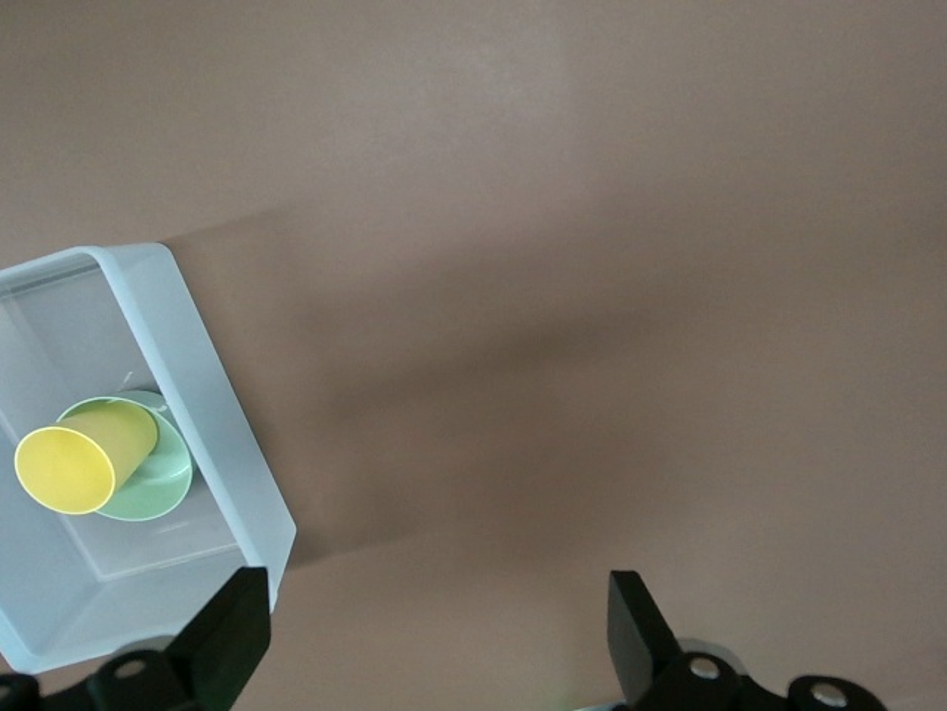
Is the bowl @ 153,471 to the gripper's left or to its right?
left
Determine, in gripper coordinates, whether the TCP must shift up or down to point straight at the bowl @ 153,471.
down
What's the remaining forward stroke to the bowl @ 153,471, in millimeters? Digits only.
317
